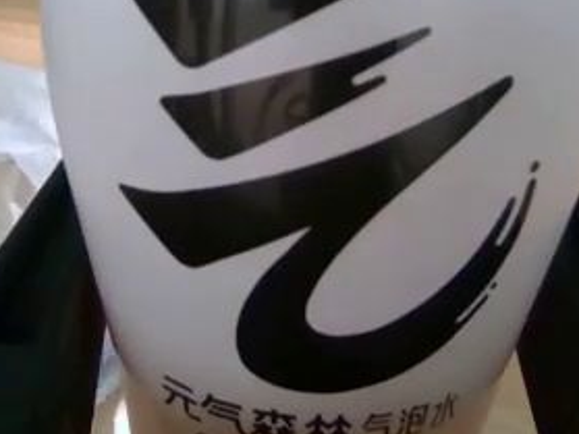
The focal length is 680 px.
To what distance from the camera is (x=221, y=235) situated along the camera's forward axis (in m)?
0.073

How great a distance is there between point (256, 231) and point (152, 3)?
1.00 inches

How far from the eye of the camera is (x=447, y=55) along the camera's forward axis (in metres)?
0.063

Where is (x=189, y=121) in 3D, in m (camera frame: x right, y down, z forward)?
(-0.010, -0.009, 0.067)

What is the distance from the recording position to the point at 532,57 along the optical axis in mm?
66

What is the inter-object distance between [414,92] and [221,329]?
3.5cm

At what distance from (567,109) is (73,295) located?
0.062m

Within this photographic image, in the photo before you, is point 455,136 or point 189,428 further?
point 189,428

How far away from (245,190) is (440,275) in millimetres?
24

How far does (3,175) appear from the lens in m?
0.493

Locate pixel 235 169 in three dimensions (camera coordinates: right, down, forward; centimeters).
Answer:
(-0.6, -0.5, 6.8)

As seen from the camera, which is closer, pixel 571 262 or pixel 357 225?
pixel 357 225

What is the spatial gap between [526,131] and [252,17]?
31 mm

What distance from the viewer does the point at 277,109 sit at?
65 mm

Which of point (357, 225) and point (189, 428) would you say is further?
point (189, 428)

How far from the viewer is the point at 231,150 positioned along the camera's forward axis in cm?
6.7

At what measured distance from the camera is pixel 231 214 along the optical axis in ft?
0.234

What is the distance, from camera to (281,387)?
0.083m

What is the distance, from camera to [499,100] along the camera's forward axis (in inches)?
2.66

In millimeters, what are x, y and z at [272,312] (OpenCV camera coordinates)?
(-2, 11, 77)
